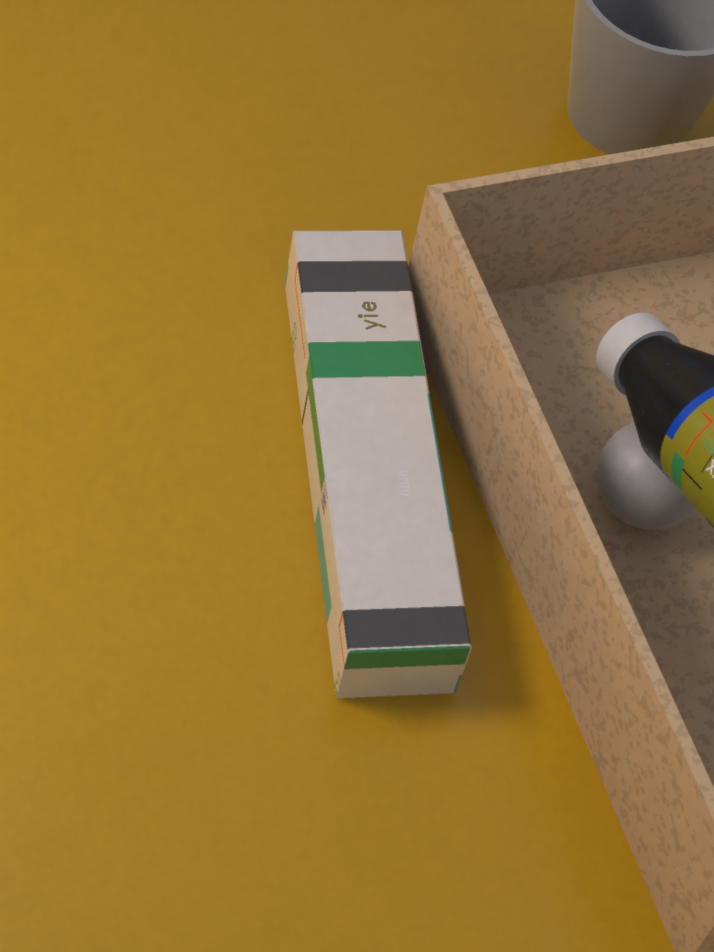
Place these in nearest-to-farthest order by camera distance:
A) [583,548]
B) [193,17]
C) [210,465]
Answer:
[583,548] < [210,465] < [193,17]

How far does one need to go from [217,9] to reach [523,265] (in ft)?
0.665

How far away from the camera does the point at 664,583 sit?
0.815m

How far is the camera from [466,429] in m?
0.830

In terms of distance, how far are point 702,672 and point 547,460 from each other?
0.356ft

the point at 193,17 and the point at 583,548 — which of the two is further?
the point at 193,17

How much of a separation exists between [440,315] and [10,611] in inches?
8.06

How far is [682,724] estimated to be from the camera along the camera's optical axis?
0.698 m

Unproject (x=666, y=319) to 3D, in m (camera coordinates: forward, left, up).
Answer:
(0.889, -0.131, 0.066)

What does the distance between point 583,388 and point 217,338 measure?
0.496ft

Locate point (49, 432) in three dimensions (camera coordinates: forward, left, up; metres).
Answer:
(0.821, 0.120, 0.017)

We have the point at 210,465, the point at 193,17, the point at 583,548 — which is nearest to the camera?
the point at 583,548

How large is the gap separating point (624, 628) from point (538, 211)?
205 millimetres

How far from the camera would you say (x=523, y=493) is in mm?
784

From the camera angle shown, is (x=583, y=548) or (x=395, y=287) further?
(x=395, y=287)

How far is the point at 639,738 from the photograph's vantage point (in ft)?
2.380

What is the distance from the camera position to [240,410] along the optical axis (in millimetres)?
838

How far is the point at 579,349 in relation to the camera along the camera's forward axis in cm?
87.4

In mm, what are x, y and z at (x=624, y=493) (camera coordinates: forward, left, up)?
(801, -102, -7)

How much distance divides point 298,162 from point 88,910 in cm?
35.5

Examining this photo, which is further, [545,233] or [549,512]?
[545,233]

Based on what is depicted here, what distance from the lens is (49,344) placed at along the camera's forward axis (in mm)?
844

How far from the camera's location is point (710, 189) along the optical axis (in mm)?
874
